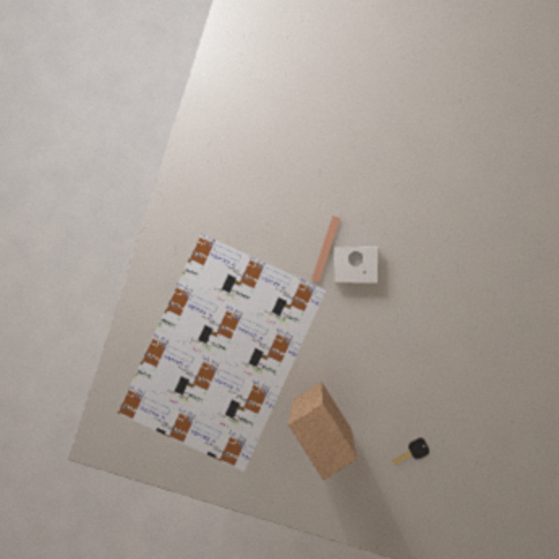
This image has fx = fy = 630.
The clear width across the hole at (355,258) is 2.3 cm.
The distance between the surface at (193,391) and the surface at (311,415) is 22.7 cm.
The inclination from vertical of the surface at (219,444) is 90 degrees.
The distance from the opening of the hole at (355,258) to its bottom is 1.1 cm.
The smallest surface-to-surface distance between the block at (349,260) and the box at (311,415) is 15.1 cm.
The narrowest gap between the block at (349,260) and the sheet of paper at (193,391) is 1.8 cm.
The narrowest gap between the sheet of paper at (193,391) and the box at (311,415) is 2.2 cm.
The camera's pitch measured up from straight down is 4 degrees.
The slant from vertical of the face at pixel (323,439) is 90 degrees.
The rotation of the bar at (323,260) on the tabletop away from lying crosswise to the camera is 72 degrees.
